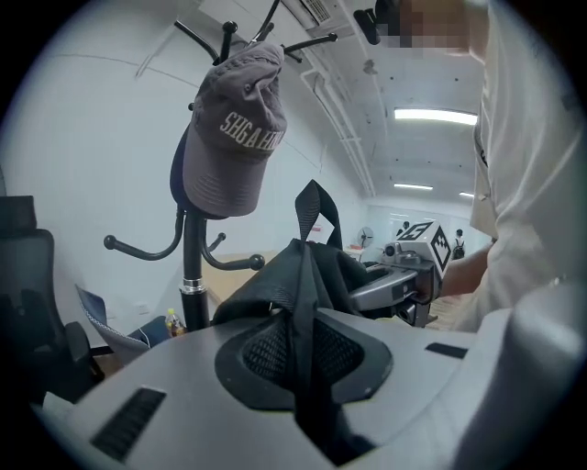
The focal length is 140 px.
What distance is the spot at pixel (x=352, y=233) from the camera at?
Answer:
Approx. 445 cm.
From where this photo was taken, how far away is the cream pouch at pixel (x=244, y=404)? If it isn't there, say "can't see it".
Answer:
can't see it
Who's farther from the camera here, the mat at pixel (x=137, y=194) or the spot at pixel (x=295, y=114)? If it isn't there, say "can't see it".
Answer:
can't see it
